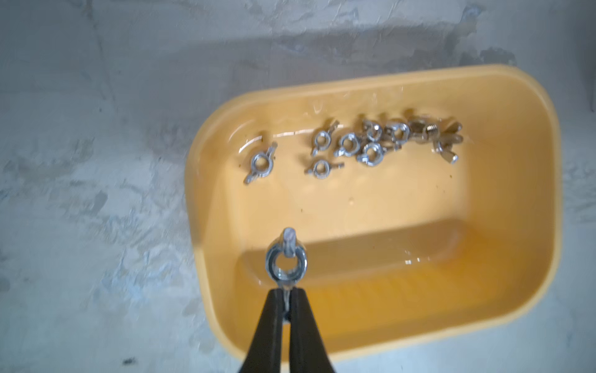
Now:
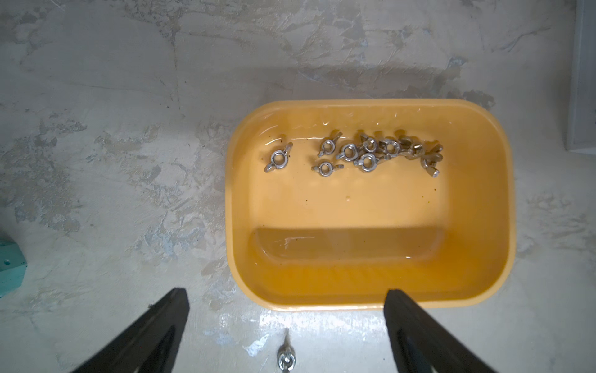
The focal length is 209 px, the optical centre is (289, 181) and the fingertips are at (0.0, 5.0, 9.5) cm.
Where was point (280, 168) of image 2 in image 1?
[264, 176]
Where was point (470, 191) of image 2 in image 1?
[497, 177]
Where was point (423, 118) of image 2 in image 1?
[442, 93]
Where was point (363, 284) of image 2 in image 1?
[379, 306]
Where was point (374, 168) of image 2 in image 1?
[380, 160]
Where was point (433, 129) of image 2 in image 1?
[452, 104]
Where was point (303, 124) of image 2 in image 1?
[287, 115]
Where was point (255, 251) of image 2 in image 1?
[245, 281]
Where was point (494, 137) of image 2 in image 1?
[537, 108]
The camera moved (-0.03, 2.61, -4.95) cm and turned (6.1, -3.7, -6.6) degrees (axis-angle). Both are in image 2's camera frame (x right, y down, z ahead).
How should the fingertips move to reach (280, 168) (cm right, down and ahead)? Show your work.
In image 1: (264, 176)
Lens distortion: small
With the camera's turn undone = (264, 176) rotated by (-6.1, 3.7, 6.6) degrees = (277, 196)
Shift in y = 196 - 168 = 28 px
Pixels from centre = 196 - 181 = 15 px
Depth = (focal length * move down - pixels from centre * move ahead) / shift = (209 * 2.61 - 15 * (-4.95)) / 28 = (545.49 - (-74.25)) / 28 = 619.74 / 28 = 22.1 cm
Right of the camera ~ -1.0 cm
Down from the camera ~ -1.2 cm
Offset = (right, down, depth) - fingertips = (-1.0, -1.2, 22.1) - (0.0, 5.0, 9.5) = (-1.0, -6.2, 12.6) cm
Between the fingers? no
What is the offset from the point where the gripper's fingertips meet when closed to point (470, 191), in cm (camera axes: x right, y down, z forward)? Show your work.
In image 1: (497, 177)
Lens distortion: small
With the camera's turn undone = (497, 177) rotated by (-6.1, 3.7, 6.6) degrees = (526, 227)
Shift in x = 526 - 470 = 56 px
Pixels from centre = 526 - 289 = 237 px
Depth = (focal length * move right - pixels from centre * move ahead) / shift = (209 * (-0.03) - 237 * (-4.95)) / 56 = (-6.27 - (-1173.15)) / 56 = 1166.88 / 56 = 20.8 cm
Right of the camera = (x - centre x) * depth / focal length = (470 - 289) * 20.8 / 209 = 18.0 cm
Down from the camera = (y - centre y) * depth / focal length = (191 - 181) * 20.8 / 209 = 1.0 cm
Offset = (right, down, depth) - fingertips = (18.0, 1.0, 20.8) - (0.0, 5.0, 9.5) = (18.0, -4.0, 11.3) cm
Between the fingers? no
